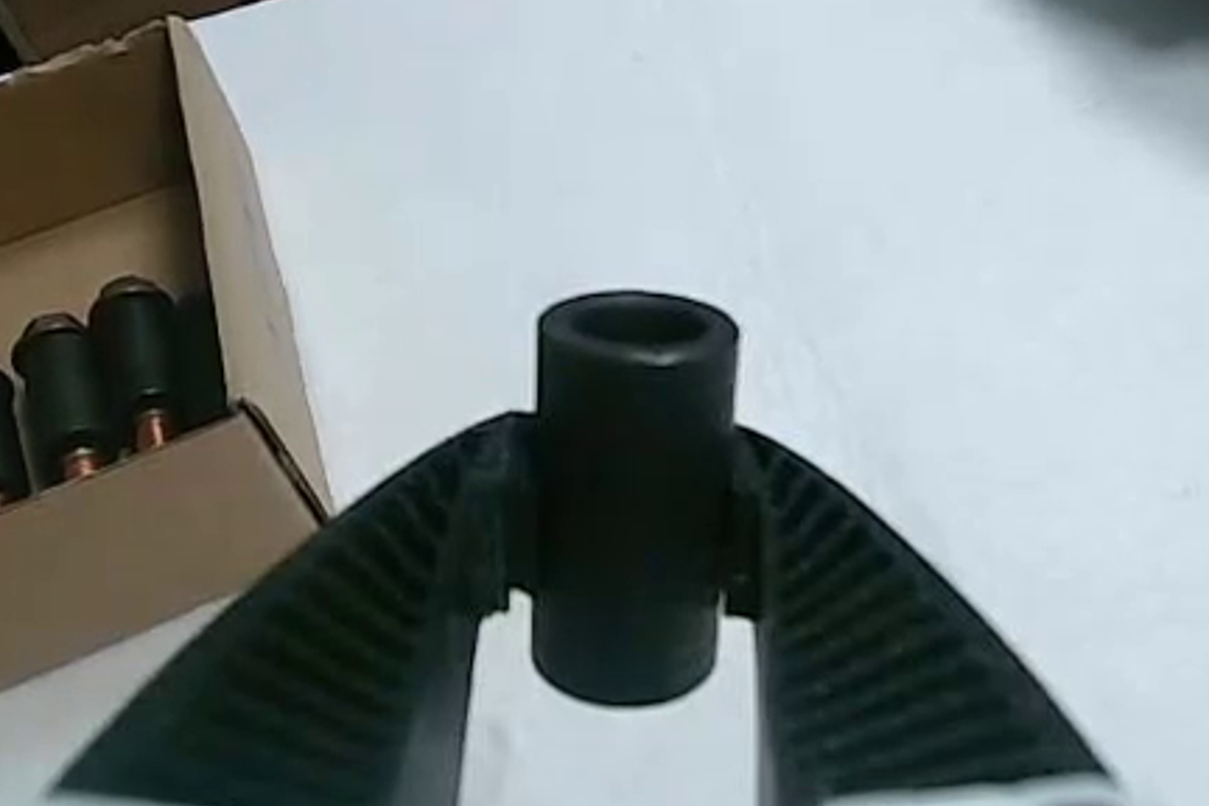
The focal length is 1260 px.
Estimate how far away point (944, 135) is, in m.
0.324
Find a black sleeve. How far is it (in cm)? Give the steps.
Position in the image: (636, 443)
Endpoints: (625, 707), (643, 293)
Apparent size = √((643 − 625)² + (707 − 293)²) = 414 px
Actual size ≈ 4.3 cm
Depth = focal length × actual size ÷ apparent size = 1260 × 4.3 ÷ 414 = 13.1 cm
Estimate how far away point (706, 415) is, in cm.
12.5
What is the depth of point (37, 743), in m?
0.255
